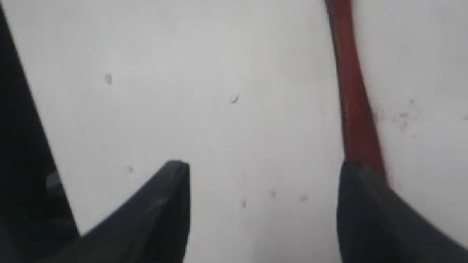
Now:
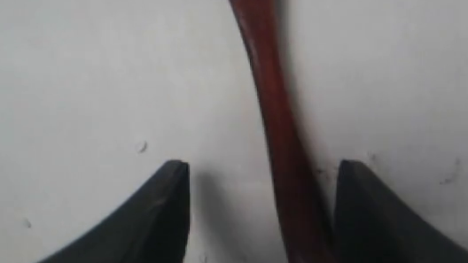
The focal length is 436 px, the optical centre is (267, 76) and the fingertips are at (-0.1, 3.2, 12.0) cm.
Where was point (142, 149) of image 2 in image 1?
[234, 100]
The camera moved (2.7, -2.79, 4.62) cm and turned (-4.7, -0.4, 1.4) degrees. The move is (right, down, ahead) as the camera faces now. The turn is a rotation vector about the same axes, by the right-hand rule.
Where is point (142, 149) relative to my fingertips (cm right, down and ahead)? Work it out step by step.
In image 1: (234, 100)
Lens distortion: small
Without the rotation = (234, 100) rotated by (4.7, 0.4, -1.4) degrees = (237, 65)
Parallax in x = 237 - 142 = 95 px
Pixels from centre = 237 - 267 = -30 px
Depth = (focal length * move right - pixels from centre * move ahead) / parallax = (436 * 2.7 - (-30) * 4.62) / 95 = (1177.2 - (-138.6)) / 95 = 1315.8 / 95 = 13.9 cm
Right of the camera = (x - centre x) * depth / focal length = (142 - 267) * 13.9 / 436 = -4.0 cm
Down from the camera = (y - centre y) * depth / focal length = (149 - 76) * 13.9 / 436 = 2.3 cm
Offset = (right, down, depth) - fingertips = (-4.0, 2.3, 13.9) - (-0.1, 3.2, 12.0) = (-3.9, -0.9, 1.9) cm
Between the fingers? no
